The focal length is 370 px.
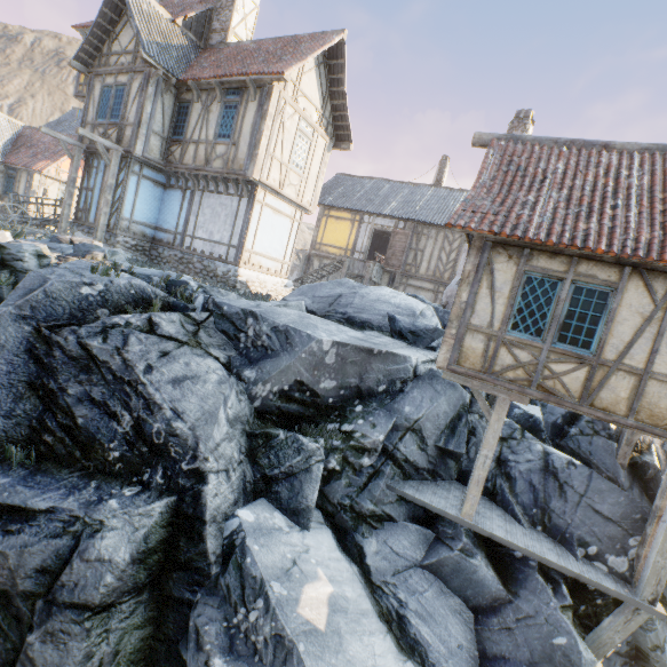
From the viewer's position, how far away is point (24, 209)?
15.5m

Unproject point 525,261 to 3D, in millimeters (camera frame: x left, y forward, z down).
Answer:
(-3920, 7459, -1477)

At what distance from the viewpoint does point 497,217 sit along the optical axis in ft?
24.8

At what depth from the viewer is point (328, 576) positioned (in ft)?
23.3

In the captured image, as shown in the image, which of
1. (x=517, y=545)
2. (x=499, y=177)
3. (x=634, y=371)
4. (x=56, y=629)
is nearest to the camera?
(x=56, y=629)

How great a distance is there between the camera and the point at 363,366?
28.5ft

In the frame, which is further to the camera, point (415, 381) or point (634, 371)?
point (415, 381)

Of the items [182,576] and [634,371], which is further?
[634,371]

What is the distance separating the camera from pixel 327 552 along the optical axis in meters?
7.63

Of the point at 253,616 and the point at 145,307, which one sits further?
the point at 145,307

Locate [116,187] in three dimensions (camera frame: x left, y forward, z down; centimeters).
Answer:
(830, 1379, -559)

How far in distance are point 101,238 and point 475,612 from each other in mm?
16099

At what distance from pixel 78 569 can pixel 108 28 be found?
59.0 feet

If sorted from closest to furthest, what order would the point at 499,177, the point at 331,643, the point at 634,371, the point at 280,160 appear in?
the point at 331,643 → the point at 634,371 → the point at 499,177 → the point at 280,160

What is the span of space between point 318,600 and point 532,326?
653cm

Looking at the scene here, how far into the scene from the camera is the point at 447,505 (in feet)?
28.0

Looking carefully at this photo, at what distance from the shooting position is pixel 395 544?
28.4 feet

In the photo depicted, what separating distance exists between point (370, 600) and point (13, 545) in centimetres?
631

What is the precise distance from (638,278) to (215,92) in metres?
13.8

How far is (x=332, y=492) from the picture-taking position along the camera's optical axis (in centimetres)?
854

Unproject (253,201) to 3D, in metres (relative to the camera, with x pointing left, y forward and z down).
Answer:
(2.80, 12.67, -4.61)

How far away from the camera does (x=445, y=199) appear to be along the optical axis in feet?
69.7

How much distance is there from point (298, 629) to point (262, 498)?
88.7 inches
